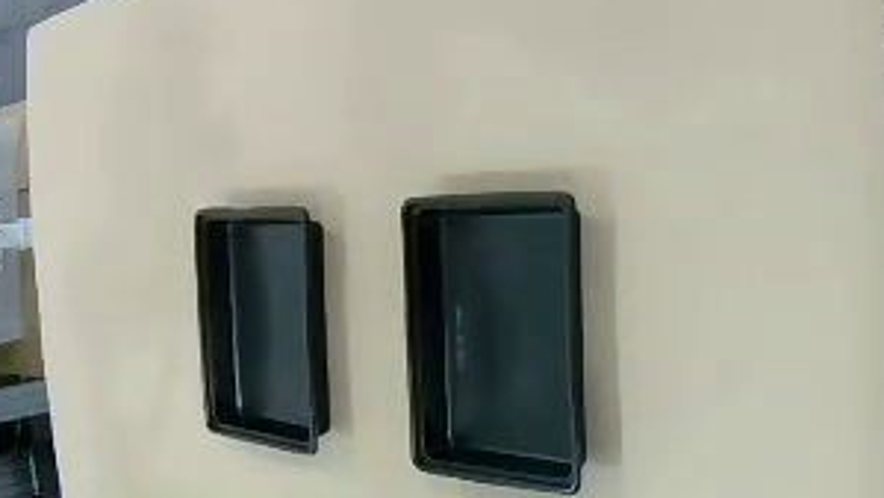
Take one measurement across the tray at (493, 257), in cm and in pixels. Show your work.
Actual size ≈ 19.0 cm
Edge pixels: (491, 195), (498, 483)
Apparent size = sqrt((498 - 491)^2 + (483 - 195)^2) = 288 px
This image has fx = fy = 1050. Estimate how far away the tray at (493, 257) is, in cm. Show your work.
Depth = focal length * actual size / apparent size = 1050 * 19.0 / 288 = 69.3 cm
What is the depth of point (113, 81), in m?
0.923
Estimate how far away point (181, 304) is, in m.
0.911
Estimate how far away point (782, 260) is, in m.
0.590
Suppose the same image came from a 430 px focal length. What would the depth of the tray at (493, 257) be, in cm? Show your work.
Depth = focal length * actual size / apparent size = 430 * 19.0 / 288 = 28.4 cm
